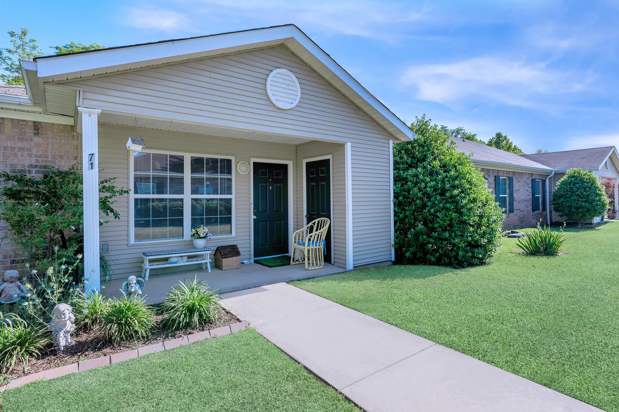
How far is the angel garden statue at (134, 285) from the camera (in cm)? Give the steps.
Endpoints: (122, 286), (143, 286)
Real size ≈ 23.8 cm
Size in the image = 143 − 122 = 21 px
Focal length ≈ 320 px
Depth = focal length × real size / size in the image = 320 × 23.8 / 21 = 362.7 cm
